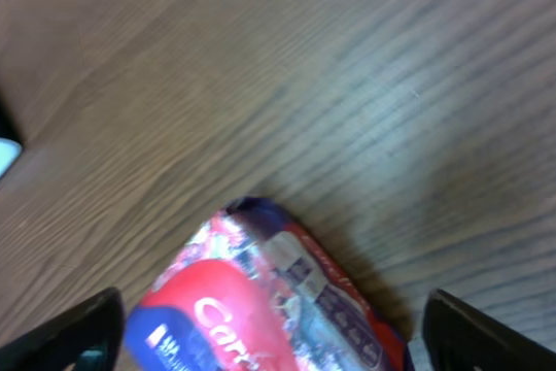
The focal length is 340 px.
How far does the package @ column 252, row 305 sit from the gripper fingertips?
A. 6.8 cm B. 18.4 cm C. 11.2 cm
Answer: A. 6.8 cm
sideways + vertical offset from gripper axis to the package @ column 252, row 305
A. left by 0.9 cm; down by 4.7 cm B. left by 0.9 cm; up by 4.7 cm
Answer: A. left by 0.9 cm; down by 4.7 cm
